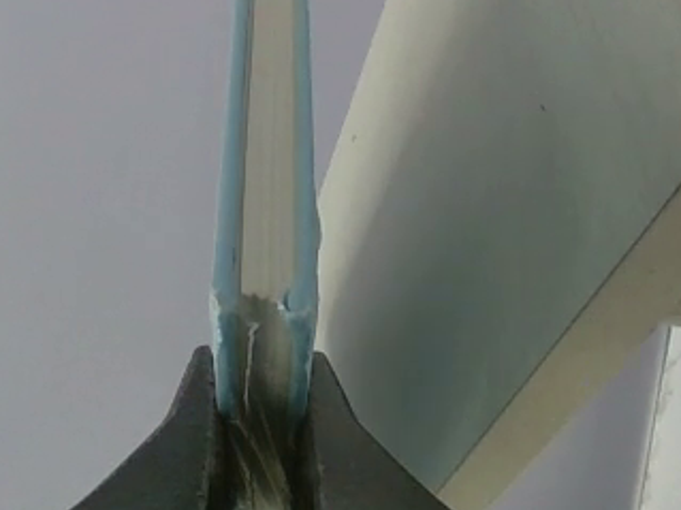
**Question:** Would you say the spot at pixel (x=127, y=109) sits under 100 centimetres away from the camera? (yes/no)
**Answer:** Yes

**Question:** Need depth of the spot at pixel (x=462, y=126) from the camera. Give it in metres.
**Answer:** Roughly 0.221 metres

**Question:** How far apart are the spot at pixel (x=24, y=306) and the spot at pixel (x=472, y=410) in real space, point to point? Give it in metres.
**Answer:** Roughly 0.549 metres

